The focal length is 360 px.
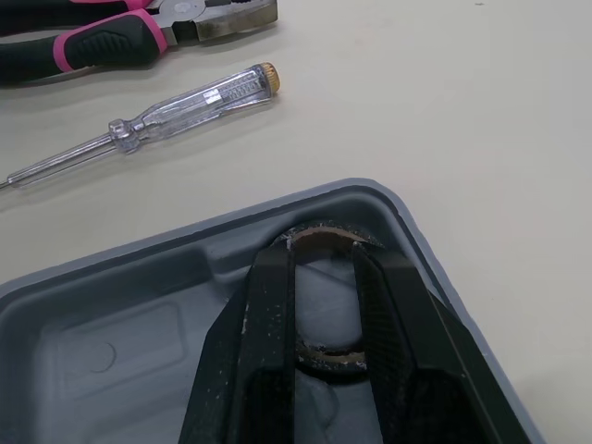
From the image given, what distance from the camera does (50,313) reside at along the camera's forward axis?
0.317 ft

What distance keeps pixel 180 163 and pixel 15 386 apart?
8.3 centimetres

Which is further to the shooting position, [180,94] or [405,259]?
[180,94]

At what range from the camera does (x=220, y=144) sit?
0.139 metres

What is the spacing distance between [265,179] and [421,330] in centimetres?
8.5

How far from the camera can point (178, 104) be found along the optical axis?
0.141m

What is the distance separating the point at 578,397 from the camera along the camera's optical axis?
9.7 cm

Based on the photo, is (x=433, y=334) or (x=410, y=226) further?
(x=410, y=226)

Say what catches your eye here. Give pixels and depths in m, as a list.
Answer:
- pliers (121,42): 0.149 m
- tape roll (326,360): 0.090 m

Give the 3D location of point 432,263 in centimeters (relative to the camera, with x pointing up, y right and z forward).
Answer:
(-1.0, 3.6, 9.5)

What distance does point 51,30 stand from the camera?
16.7 centimetres

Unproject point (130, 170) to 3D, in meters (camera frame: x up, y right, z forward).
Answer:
(0.020, -0.061, 0.133)

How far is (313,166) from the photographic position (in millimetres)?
134

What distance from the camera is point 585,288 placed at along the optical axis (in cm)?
11.4

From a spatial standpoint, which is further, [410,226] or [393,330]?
[410,226]

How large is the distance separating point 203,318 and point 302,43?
0.130 m

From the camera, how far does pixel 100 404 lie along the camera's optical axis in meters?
0.091
